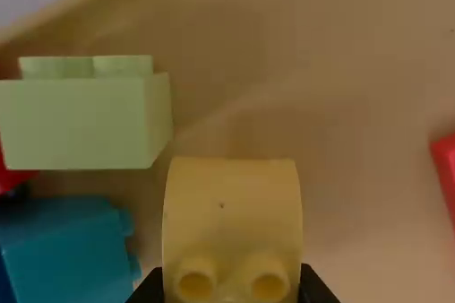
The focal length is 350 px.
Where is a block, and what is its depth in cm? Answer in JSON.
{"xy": [231, 211], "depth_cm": 8.1}
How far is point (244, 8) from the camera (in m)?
0.099
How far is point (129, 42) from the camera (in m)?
0.101
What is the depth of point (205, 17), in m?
0.099
